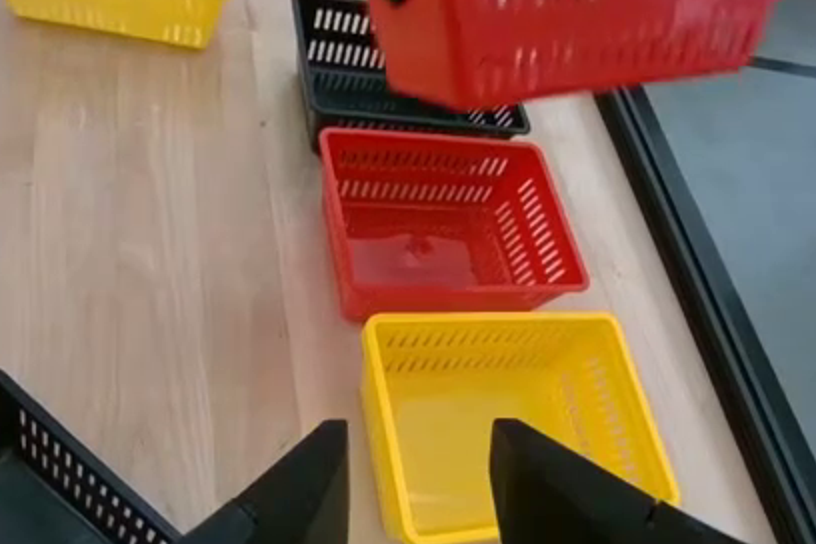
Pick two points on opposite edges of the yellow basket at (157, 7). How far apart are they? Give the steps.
Real span ≈ 13.0 cm
Edges: (13, 9), (219, 9)
Span in the image = 219 - 13 = 206 px
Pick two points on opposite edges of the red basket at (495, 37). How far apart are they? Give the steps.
Real span ≈ 14.7 cm
Edges: (377, 39), (761, 39)
Span in the image = 761 - 377 = 384 px
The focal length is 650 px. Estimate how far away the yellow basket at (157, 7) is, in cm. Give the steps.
Depth = focal length × real span / span in the image = 650 × 13.0 / 206 = 41.0 cm
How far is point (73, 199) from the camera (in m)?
0.373
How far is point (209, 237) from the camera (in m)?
0.388
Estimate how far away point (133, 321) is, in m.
0.350
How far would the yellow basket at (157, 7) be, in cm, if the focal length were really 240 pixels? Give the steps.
Depth = focal length × real span / span in the image = 240 × 13.0 / 206 = 15.1 cm
